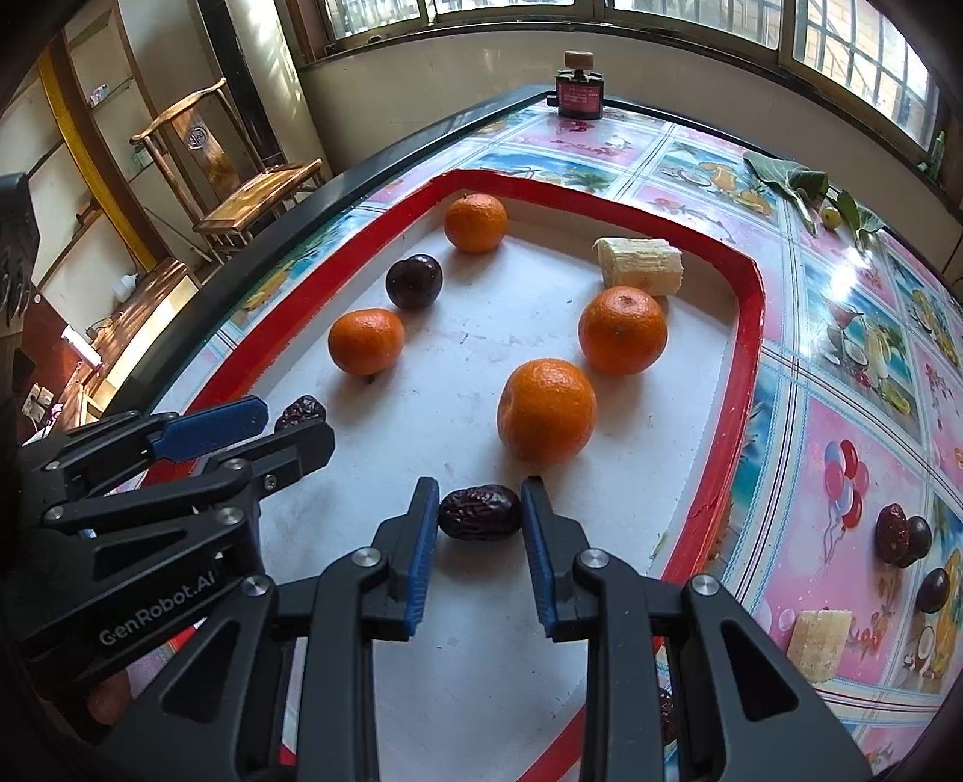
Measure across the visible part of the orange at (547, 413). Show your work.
True size ≈ 3.4 cm
Opposite edges: (547, 358), (547, 462)
Size in the image = 462 - 358 = 104 px
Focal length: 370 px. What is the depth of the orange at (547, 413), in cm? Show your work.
Distance from the camera = focal length · true size / size in the image = 370 · 3.4 / 104 = 12.1 cm
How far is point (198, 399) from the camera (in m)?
0.14
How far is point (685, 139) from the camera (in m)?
0.30
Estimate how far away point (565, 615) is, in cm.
6.5
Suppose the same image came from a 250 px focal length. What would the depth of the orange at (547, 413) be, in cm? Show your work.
Distance from the camera = focal length · true size / size in the image = 250 · 3.4 / 104 = 8.2 cm
